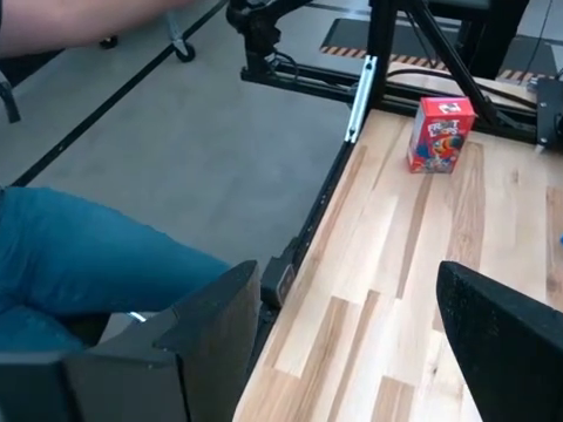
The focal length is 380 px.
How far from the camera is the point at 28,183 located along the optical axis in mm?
1901

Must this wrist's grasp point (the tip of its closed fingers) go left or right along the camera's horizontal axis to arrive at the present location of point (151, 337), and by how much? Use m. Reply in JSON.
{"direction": "left", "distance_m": 0.041}

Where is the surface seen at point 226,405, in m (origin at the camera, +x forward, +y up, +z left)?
(0.082, -0.042, 0.012)

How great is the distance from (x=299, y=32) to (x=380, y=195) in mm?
2433

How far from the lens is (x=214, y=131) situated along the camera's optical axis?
6.717 feet

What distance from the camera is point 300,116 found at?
2.077m

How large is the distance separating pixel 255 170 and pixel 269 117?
40.5 centimetres

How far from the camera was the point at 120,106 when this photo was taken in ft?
7.372

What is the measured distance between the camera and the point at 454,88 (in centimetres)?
76.5

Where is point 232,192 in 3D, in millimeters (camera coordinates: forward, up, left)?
(1766, 82, 218)

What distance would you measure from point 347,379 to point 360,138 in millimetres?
428

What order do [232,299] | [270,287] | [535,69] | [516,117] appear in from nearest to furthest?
[232,299] → [270,287] → [516,117] → [535,69]

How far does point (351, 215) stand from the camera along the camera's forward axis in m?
0.585

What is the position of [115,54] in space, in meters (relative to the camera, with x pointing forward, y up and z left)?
(2.620, 1.042, 1.098)

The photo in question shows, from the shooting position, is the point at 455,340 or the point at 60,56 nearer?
the point at 455,340

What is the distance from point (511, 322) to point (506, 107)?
2.579 feet

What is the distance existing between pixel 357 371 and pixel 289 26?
109.09 inches

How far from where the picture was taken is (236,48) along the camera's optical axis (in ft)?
8.476

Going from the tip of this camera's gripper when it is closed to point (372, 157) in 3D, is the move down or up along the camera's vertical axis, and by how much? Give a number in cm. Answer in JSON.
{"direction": "up", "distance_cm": 11.4}

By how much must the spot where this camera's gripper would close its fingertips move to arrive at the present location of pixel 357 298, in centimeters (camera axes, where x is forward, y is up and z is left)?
(39.0, -9.7, -8.2)

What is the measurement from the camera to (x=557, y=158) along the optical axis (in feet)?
2.075

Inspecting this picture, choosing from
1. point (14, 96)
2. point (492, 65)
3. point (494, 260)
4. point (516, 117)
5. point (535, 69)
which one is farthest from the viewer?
point (14, 96)

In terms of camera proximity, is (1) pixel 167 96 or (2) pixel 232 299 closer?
(2) pixel 232 299

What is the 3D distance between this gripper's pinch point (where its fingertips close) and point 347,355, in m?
0.382

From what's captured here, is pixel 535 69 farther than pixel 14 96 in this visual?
No

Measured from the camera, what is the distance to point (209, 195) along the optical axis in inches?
69.55

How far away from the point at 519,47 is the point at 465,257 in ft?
8.102
